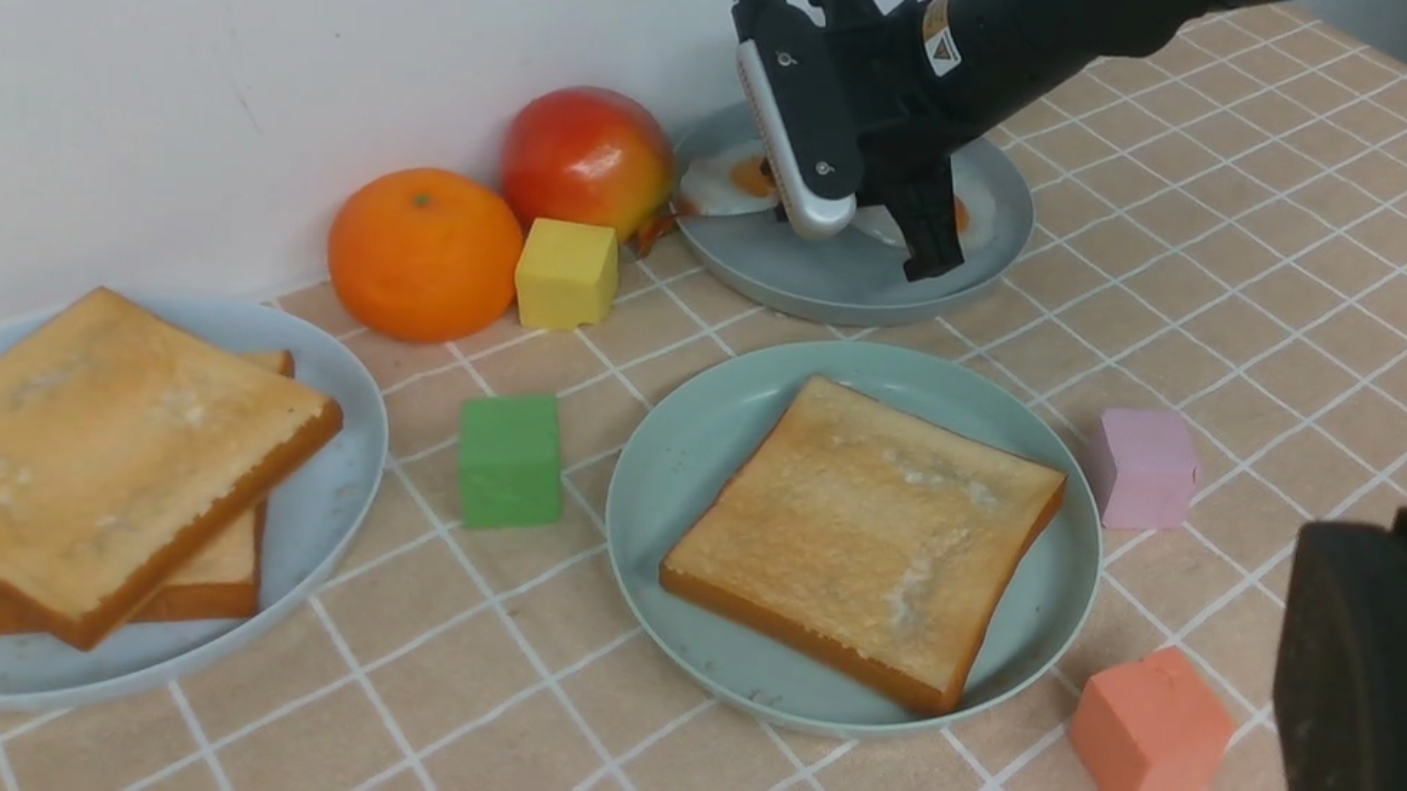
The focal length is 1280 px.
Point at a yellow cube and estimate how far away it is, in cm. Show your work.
Location: (562, 268)
Endpoints: (558, 329), (574, 225)
Size in the image = sqrt((574 - 558)^2 + (329 - 225)^2) = 105 px
True size: about 4.7 cm
Distance from the camera = focal length * true size / size in the image = 1280 * 4.7 / 105 = 57.3 cm
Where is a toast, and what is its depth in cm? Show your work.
Location: (854, 550)
Endpoints: (738, 470), (999, 598)
Size in the image = sqrt((999 - 738)^2 + (598 - 470)^2) = 291 px
True size: about 11.1 cm
Distance from the camera = focal length * true size / size in the image = 1280 * 11.1 / 291 = 48.8 cm
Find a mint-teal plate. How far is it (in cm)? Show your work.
Location: (702, 432)
Endpoints: (609, 540), (1101, 540)
Size in the image = 1101 - 609 = 492 px
True size: about 18.7 cm
Distance from the camera = focal length * true size / size in the image = 1280 * 18.7 / 492 = 48.7 cm
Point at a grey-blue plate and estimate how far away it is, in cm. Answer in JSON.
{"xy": [834, 282], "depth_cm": 61.9}
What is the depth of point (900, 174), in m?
0.555
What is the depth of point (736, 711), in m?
0.439
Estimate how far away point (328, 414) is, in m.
0.476
